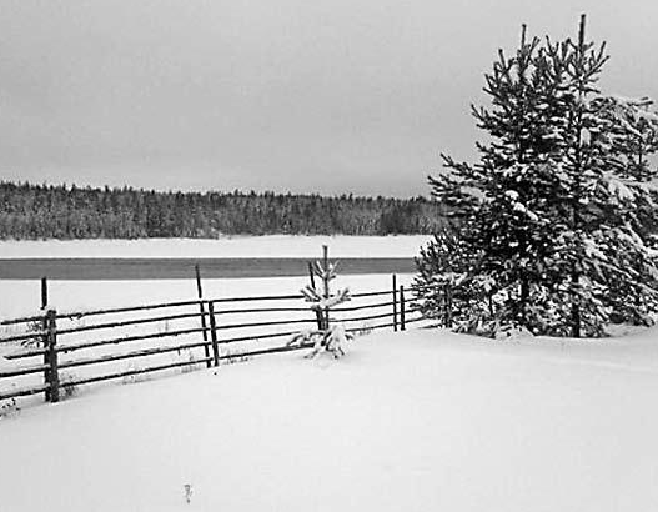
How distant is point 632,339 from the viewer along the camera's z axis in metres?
12.4

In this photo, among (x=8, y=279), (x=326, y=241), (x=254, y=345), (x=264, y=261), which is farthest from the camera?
(x=326, y=241)

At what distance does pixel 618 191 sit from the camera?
473 inches

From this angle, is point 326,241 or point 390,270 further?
point 326,241

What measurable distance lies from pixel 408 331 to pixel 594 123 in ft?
19.4

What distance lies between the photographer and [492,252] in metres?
12.8

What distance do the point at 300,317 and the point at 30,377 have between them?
9.79 m

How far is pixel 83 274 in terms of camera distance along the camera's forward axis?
101 feet

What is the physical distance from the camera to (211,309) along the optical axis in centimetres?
1053

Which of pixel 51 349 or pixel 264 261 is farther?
pixel 264 261

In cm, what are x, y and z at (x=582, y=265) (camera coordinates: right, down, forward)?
(500, 18, 1222)

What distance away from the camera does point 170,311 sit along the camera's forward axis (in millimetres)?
21186

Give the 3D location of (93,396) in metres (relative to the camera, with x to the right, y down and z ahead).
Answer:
(-3.28, 1.95, 8.43)

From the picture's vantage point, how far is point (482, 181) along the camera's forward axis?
496 inches

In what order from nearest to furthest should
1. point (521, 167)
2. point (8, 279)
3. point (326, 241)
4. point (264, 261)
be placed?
1. point (521, 167)
2. point (8, 279)
3. point (264, 261)
4. point (326, 241)

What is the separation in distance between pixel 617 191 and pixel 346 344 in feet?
21.2

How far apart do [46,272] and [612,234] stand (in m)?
28.2

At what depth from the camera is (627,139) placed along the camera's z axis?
13.2m

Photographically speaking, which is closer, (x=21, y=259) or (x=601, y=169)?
(x=601, y=169)

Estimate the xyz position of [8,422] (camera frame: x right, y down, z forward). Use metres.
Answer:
(-4.11, 2.14, 7.74)

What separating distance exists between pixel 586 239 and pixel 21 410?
10.2 metres

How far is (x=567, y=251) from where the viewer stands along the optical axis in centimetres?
1209

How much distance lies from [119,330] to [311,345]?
930 cm
